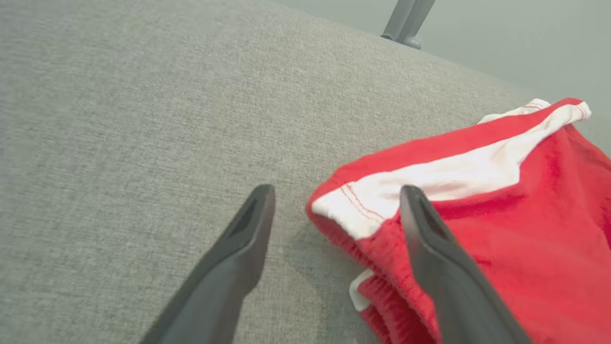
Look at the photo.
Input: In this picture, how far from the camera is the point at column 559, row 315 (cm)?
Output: Around 13.0 cm.
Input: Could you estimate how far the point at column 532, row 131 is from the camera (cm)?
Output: 21.5 cm or so.
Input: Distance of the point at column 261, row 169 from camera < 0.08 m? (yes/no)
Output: no
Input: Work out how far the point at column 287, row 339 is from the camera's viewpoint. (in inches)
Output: The point at column 287, row 339 sits about 5.3 in away.
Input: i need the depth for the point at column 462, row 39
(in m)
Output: 0.639 m.
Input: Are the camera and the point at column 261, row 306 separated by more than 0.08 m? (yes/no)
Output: yes
